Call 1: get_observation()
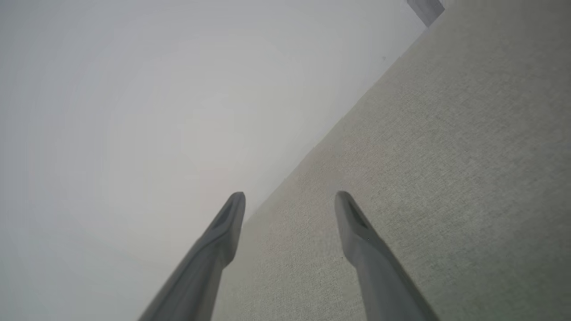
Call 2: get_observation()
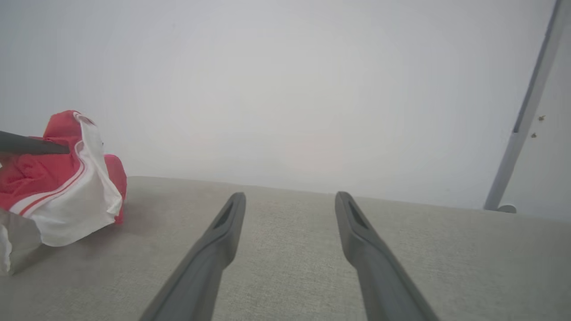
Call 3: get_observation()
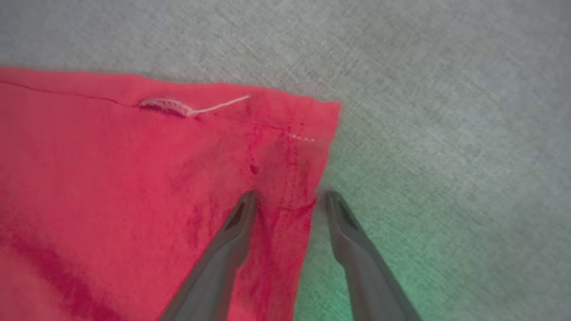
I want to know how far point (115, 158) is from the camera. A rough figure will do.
97 mm
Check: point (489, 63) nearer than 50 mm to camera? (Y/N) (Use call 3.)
N
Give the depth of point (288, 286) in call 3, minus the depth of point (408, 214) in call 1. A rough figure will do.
-95 mm
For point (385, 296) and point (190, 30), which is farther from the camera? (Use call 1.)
point (190, 30)
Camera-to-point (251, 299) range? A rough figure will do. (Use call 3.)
96 mm
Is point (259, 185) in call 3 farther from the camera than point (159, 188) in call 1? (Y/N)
N
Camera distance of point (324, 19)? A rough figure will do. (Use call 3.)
99 mm
